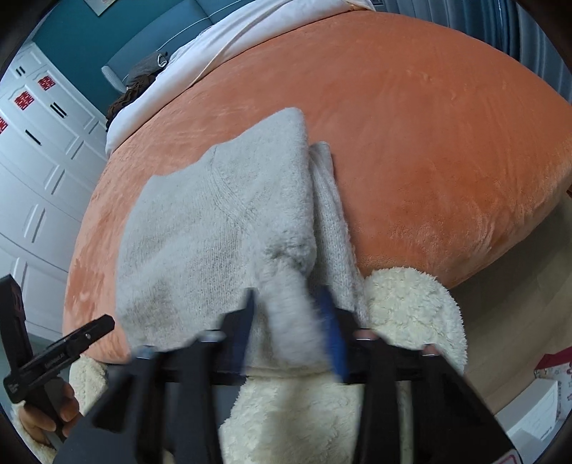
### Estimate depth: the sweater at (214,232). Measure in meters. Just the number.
0.159

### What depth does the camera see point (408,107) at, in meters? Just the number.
0.235

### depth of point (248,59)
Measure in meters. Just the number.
0.662

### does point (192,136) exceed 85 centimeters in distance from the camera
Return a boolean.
False

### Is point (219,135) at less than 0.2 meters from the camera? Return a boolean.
False

